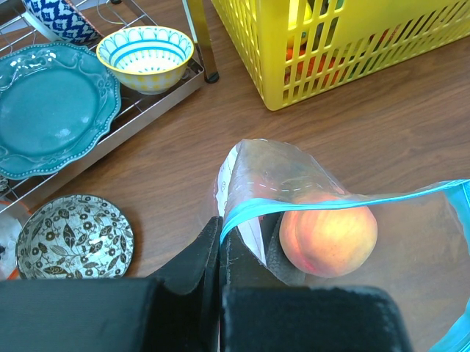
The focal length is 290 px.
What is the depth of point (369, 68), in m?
0.395
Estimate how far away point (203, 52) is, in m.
0.386
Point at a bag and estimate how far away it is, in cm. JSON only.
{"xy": [402, 243], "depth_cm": 34.5}
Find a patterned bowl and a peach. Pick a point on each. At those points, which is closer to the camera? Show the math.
Patterned bowl: pixel (147, 56), depth ≈ 41.1 cm
Peach: pixel (327, 243), depth ≈ 22.0 cm
Depths: 22.0 < 41.1
Closer: peach
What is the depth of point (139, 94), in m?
0.408
